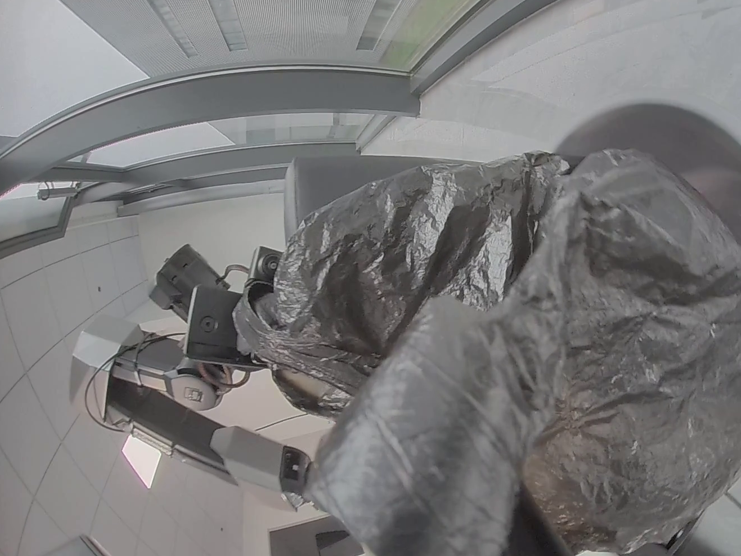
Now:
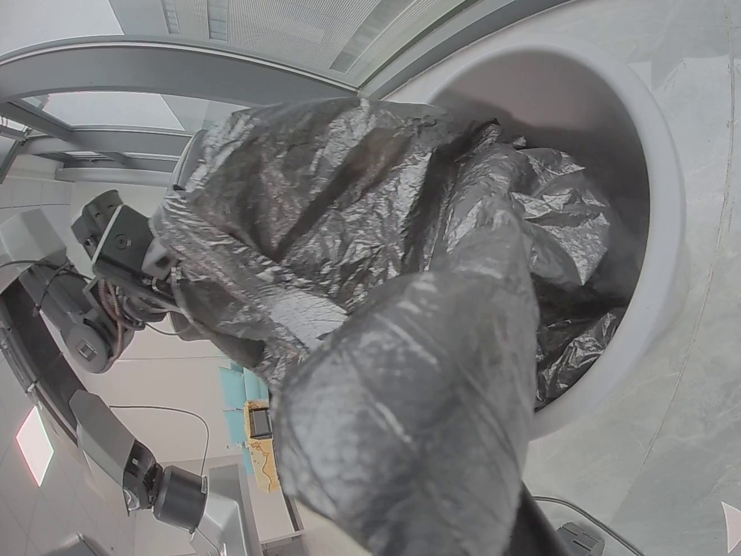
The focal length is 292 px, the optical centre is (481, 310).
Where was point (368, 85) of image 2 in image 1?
[421, 68]
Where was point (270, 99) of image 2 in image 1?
[326, 102]
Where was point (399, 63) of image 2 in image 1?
[451, 43]
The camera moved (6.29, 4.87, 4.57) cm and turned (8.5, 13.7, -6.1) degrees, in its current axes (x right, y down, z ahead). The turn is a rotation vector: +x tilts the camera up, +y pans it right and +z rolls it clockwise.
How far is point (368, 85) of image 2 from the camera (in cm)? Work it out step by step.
Same point in image 1: (421, 68)
Lens distortion: too large to triangulate
Estimated depth ≈ 83.1 cm
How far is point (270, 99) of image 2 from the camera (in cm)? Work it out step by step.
Same point in image 1: (326, 102)
Lens distortion: too large to triangulate
Estimated depth ≈ 71.8 cm
